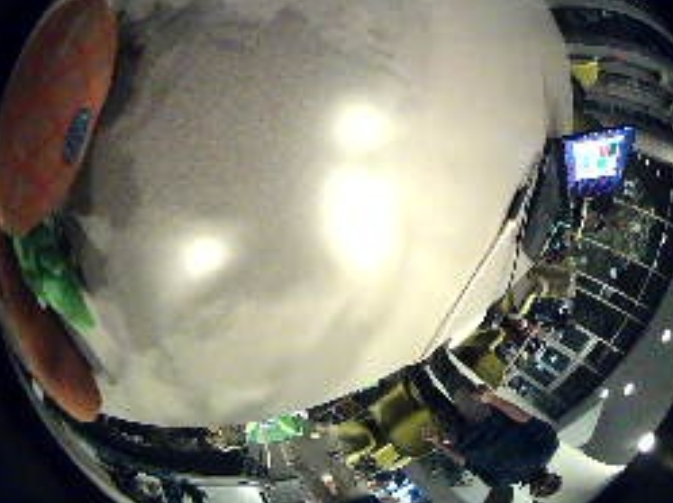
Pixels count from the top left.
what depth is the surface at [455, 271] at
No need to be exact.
In this image, the depth of the surface at [455, 271] is roughly 24 centimetres.

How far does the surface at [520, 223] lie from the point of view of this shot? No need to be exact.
The distance between the lens and the surface at [520, 223] is 30 centimetres.

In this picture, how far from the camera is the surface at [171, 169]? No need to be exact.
Along the camera's viewing axis, the surface at [171, 169] is 8 centimetres out.

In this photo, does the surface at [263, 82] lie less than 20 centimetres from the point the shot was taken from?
yes

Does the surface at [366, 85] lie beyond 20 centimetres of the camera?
no

